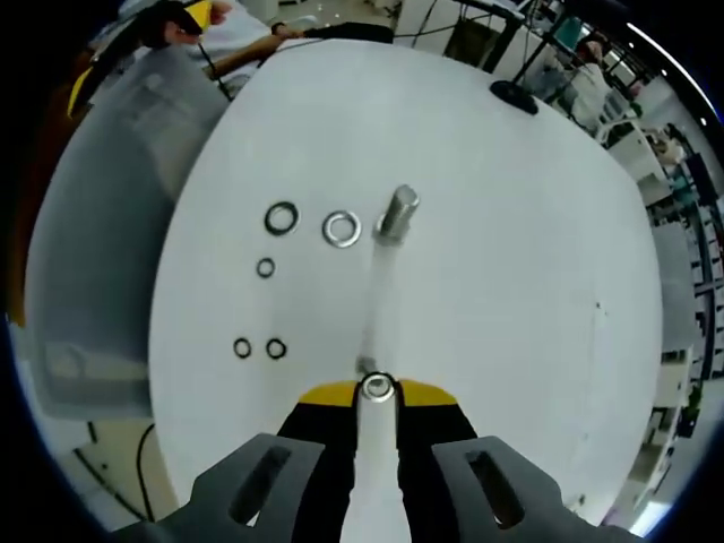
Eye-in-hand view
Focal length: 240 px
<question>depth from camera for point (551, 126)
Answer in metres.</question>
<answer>Roughly 0.315 metres.</answer>
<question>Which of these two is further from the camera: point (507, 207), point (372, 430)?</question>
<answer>Point (507, 207).</answer>
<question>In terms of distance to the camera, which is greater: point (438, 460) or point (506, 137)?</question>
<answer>Point (506, 137).</answer>
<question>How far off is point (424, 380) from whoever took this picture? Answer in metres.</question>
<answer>Roughly 0.198 metres.</answer>
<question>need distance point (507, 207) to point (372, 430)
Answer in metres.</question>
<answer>Roughly 0.280 metres.</answer>
